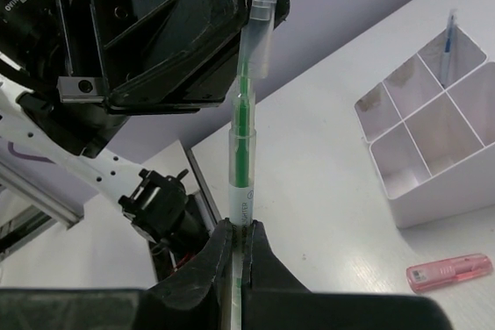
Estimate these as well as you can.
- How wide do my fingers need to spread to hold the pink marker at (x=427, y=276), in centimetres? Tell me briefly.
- In reality, the pink marker at (x=427, y=276) is 2.5cm wide.
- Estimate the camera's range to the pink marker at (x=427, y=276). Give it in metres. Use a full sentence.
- Measured from the camera, the pink marker at (x=427, y=276) is 0.376m away.
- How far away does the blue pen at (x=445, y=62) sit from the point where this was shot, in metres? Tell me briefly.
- The blue pen at (x=445, y=62) sits 0.449m from the camera.
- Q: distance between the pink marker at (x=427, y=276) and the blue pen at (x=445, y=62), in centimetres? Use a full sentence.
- The real-world distance between the pink marker at (x=427, y=276) and the blue pen at (x=445, y=62) is approximately 27.8cm.
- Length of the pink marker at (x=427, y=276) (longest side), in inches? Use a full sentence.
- The actual length of the pink marker at (x=427, y=276) is close to 3.4in.
